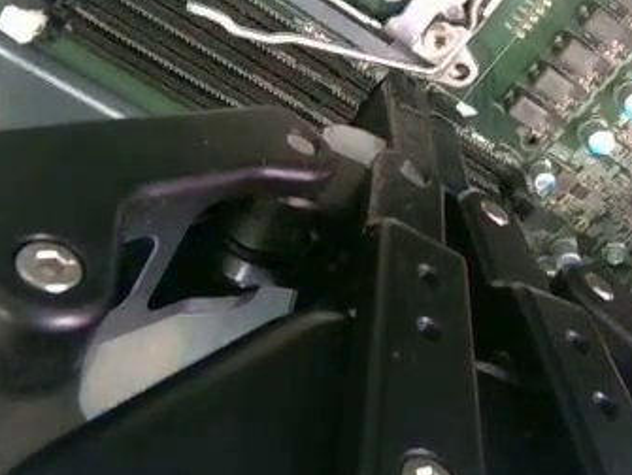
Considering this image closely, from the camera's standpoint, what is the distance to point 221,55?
207mm

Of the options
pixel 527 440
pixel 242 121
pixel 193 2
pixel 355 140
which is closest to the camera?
pixel 527 440

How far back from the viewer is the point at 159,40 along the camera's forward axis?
204mm

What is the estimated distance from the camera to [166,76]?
8.28 inches

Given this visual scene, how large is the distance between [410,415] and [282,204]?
0.144ft

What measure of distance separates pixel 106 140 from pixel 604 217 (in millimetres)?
185

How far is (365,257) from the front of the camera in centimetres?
9.6

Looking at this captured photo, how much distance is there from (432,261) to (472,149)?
132 millimetres

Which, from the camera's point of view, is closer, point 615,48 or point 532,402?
point 532,402

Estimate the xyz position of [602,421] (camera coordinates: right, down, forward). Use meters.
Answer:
(0.031, 0.020, 0.080)

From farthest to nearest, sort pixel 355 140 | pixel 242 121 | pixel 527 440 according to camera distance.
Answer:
pixel 355 140 → pixel 242 121 → pixel 527 440

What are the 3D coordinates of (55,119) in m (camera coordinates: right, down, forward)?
(-0.070, -0.032, 0.203)

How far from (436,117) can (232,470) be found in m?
0.099

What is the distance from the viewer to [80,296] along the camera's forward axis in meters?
0.071

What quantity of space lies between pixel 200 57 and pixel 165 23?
0.013 m

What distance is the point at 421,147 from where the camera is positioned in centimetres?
13.0

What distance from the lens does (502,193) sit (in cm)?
22.3

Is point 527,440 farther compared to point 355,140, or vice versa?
point 355,140

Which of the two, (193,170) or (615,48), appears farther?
(615,48)

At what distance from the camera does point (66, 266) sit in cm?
7.3

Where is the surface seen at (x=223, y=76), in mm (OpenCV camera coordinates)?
(-26, -46, 210)

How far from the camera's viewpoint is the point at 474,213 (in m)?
0.119
